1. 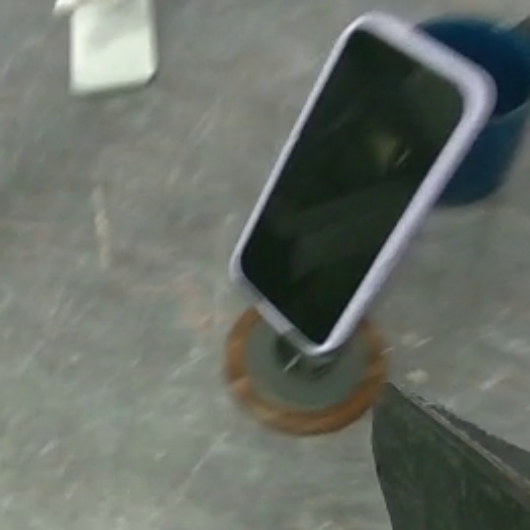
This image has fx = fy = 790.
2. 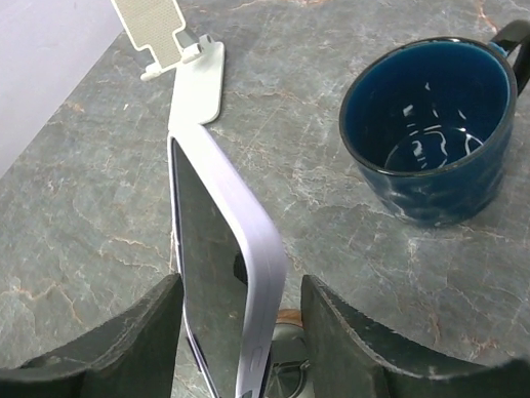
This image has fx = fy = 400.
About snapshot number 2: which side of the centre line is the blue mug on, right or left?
Right

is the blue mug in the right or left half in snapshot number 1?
Right

